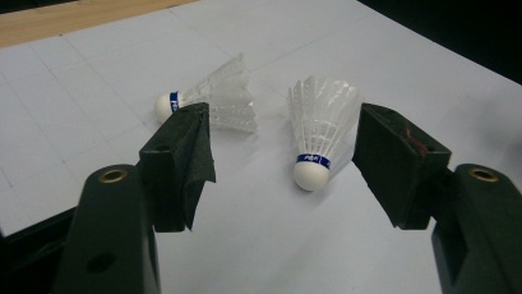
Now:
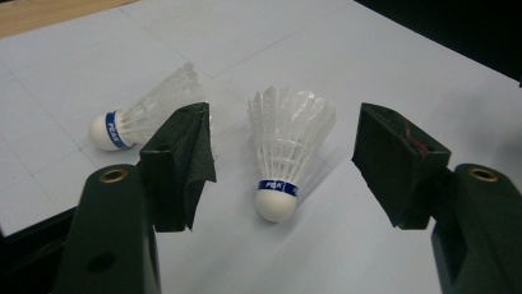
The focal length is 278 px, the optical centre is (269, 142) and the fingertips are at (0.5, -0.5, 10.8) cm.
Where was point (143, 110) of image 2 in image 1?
[198, 93]
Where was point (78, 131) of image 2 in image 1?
[141, 108]
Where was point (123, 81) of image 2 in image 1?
[175, 70]
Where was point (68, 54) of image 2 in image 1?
[128, 45]
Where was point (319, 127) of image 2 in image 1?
[351, 111]
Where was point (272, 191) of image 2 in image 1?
[309, 162]
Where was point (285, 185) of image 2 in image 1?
[321, 159]
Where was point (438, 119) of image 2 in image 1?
[452, 119]
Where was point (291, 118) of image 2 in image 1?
[328, 103]
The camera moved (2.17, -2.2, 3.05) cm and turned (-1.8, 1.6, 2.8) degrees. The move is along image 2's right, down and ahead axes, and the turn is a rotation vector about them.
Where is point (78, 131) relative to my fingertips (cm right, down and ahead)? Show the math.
Same point in image 1: (141, 108)
Lens distortion: small
With the camera's turn undone = (141, 108) rotated by (1.8, -1.6, -2.8) degrees = (129, 105)
Disparity in x = 129 − 78 = 51 px
Pixels from centre = 129 − 269 = -140 px
Depth = (focal length × move right − pixels from centre × move ahead) / disparity = (278 × 2.17 − (-140) × 3.05) / 51 = (603.26 − (-427)) / 51 = 1030.26 / 51 = 20.2 cm
Right of the camera ≈ -14.1 cm
Down from the camera ≈ -0.8 cm
From the fingertips = (right, down, depth) − fingertips = (-14.1, -0.8, 20.2) − (0.5, -0.5, 10.8) = (-14.6, -0.3, 9.4) cm
Would closing now pinch that exact spot? no
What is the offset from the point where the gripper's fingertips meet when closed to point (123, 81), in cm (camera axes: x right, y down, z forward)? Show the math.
Same point in image 1: (175, 70)
Lens distortion: small
With the camera's turn undone = (175, 70) rotated by (1.8, -1.6, -2.8) degrees = (162, 65)
Disparity in x = 162 − 123 = 39 px
Pixels from centre = 162 − 269 = -107 px
Depth = (focal length × move right − pixels from centre × move ahead) / disparity = (278 × 2.17 − (-107) × 3.05) / 39 = (603.26 − (-326.35)) / 39 = 929.61 / 39 = 23.8 cm
Right of the camera ≈ -12.7 cm
Down from the camera ≈ -5.3 cm
From the fingertips = (right, down, depth) − fingertips = (-12.7, -5.3, 23.8) − (0.5, -0.5, 10.8) = (-13.2, -4.8, 13.0) cm
Would closing now pinch that exact spot? no
